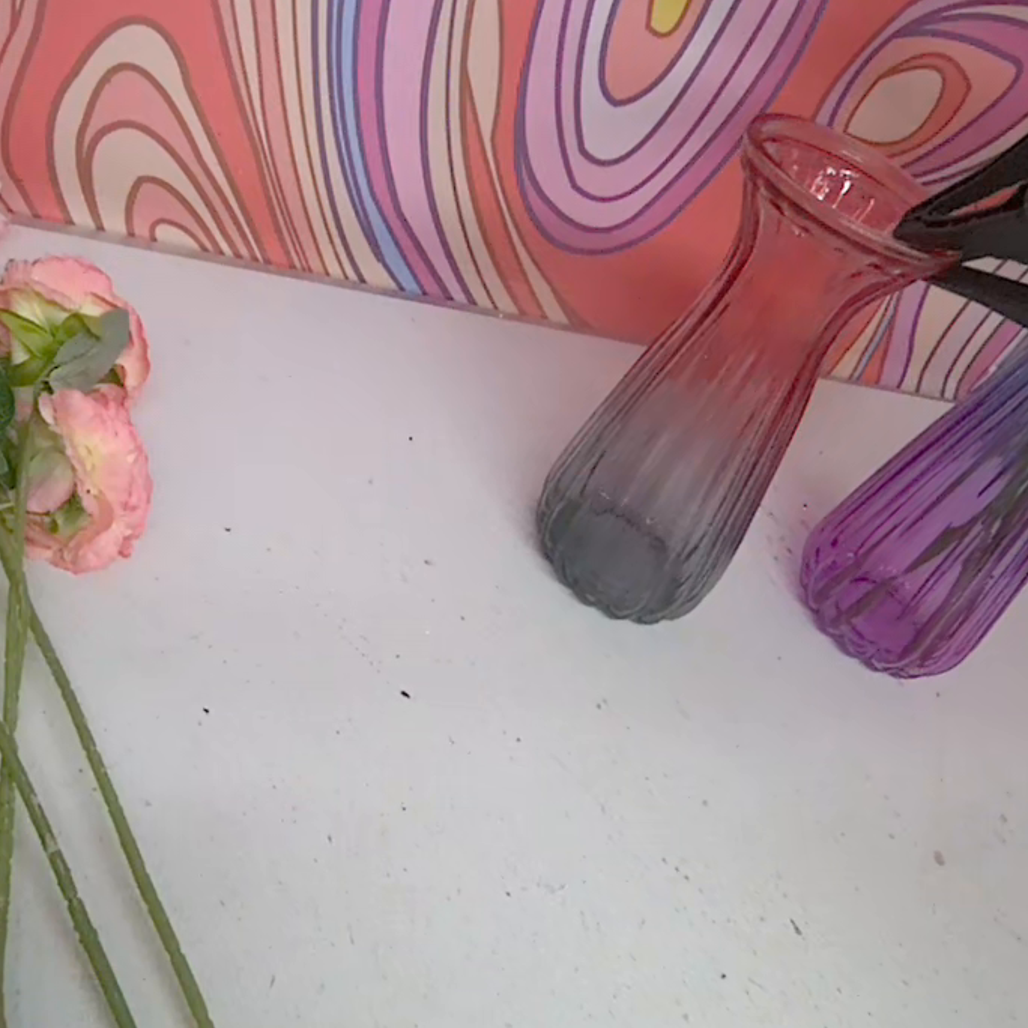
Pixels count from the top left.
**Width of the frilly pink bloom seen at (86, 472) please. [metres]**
about 0.049 m

